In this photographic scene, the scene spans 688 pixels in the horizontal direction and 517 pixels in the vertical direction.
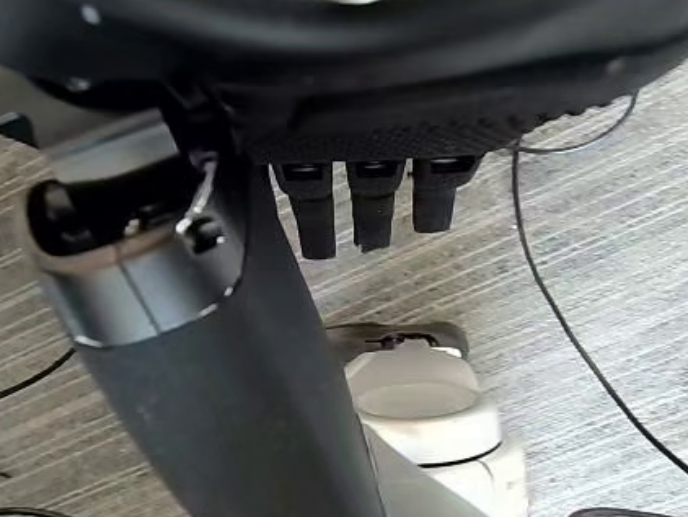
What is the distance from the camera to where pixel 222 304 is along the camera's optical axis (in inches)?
2.53

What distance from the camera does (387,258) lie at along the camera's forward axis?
56.2 cm

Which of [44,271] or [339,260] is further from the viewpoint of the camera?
[339,260]

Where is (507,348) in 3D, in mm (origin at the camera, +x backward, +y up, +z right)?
(-553, -100, 180)

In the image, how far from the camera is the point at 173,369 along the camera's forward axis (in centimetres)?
6.3

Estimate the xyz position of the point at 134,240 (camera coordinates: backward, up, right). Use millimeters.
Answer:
(-57, 2, -25)

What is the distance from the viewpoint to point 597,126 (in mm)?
544

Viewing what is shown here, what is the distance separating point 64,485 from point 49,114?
0.668 meters

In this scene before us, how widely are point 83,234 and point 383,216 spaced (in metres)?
0.104

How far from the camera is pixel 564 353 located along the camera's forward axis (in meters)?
0.548

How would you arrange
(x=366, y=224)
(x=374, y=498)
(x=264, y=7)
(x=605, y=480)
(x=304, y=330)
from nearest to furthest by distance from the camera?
1. (x=264, y=7)
2. (x=304, y=330)
3. (x=374, y=498)
4. (x=366, y=224)
5. (x=605, y=480)

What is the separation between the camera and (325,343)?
0.305ft

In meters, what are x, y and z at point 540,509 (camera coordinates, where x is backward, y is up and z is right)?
(-0.547, -0.279, 0.217)

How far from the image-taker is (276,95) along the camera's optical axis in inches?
2.34

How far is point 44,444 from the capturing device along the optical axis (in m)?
0.572

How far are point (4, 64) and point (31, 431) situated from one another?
0.669m

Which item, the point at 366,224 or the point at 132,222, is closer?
the point at 132,222

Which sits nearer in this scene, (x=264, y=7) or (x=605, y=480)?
(x=264, y=7)

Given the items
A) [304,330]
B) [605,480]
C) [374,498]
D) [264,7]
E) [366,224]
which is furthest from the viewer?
[605,480]

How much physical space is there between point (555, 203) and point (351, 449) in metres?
0.510

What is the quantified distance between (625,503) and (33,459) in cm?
68.9

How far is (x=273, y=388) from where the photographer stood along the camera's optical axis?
0.075 metres

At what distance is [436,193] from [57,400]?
598 mm
